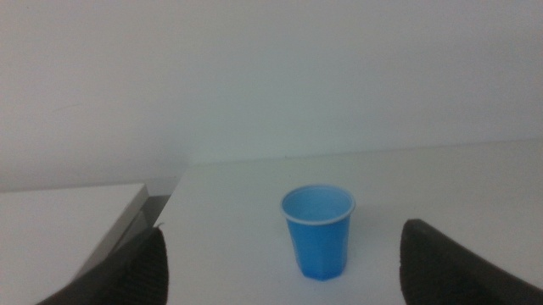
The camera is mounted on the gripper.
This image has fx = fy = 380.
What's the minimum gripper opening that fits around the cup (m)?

0.054 metres.

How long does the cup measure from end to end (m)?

0.091 metres.

